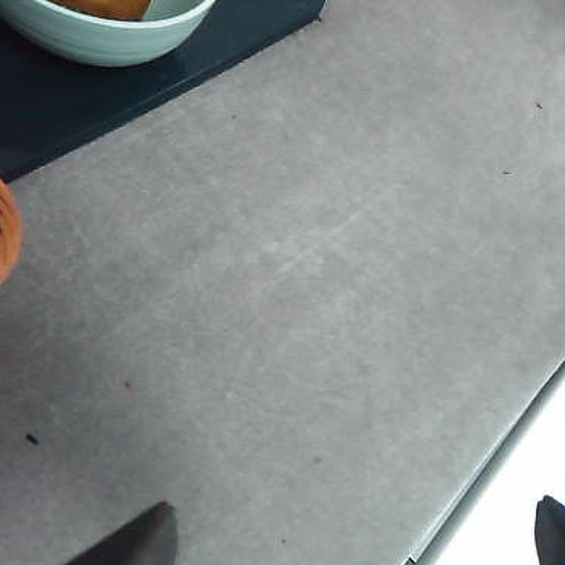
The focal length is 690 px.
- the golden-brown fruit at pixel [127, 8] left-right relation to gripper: left
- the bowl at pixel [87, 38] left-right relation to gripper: left
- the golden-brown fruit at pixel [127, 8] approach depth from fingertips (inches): 10.2
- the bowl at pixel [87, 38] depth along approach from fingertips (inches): 8.9
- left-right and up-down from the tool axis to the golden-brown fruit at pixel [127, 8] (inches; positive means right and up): (-4.3, 4.2)
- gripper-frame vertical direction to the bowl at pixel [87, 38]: up
